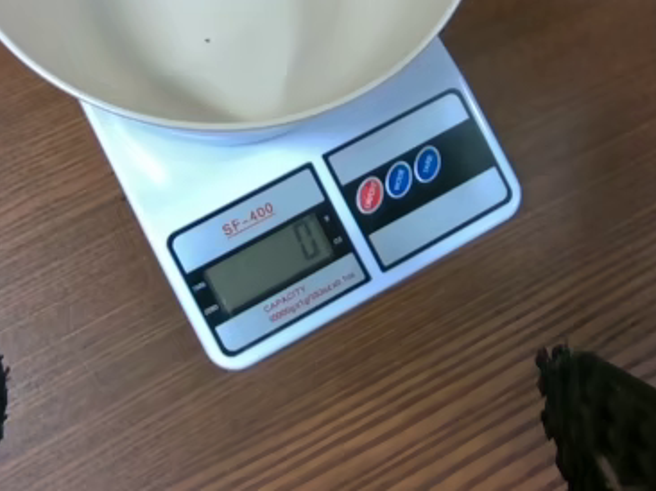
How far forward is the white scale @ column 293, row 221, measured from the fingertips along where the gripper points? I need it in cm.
Around 13.7 cm to go.
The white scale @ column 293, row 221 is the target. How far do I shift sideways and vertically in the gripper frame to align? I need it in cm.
Move the gripper 0.2 cm right and 5.3 cm down.
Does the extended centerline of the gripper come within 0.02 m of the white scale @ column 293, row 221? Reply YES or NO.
NO
